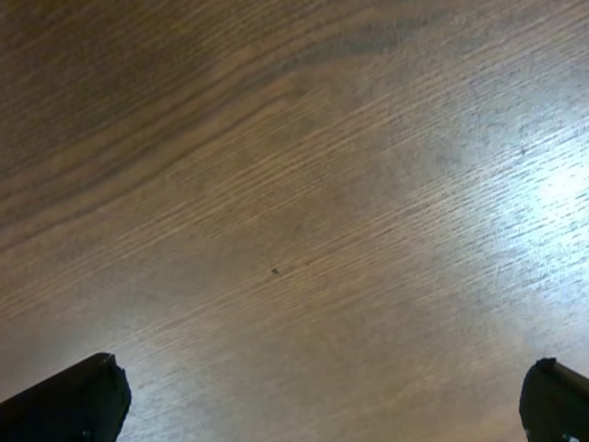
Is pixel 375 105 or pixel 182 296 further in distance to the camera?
pixel 182 296

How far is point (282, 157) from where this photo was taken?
7.72 inches

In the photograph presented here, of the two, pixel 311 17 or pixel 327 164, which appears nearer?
pixel 311 17

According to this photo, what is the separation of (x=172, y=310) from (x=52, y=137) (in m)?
0.099

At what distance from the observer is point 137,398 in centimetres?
25.3

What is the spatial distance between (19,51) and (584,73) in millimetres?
238

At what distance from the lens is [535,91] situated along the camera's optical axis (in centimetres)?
18.2

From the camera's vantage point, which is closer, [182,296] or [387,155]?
[387,155]

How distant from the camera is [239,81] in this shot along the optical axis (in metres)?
0.183

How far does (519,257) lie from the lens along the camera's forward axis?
0.215 meters

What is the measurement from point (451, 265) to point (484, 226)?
0.085ft

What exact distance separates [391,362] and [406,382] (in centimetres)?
1.8

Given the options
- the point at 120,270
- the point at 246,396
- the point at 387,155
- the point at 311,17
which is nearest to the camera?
the point at 311,17

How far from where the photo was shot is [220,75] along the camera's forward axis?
7.19 inches

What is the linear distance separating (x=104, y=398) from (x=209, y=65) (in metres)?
0.135

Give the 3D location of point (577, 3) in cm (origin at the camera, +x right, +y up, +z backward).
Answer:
(11.7, 9.0, -16.8)

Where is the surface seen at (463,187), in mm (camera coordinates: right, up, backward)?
(81, 16, -200)

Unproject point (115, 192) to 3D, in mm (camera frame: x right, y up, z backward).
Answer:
(-82, 13, -204)

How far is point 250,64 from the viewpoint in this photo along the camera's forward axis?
0.593ft

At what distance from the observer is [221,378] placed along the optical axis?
247mm

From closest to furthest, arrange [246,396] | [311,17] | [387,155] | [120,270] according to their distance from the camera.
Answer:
[311,17]
[387,155]
[120,270]
[246,396]

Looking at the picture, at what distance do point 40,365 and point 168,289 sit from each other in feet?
0.292

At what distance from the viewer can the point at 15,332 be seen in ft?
0.772
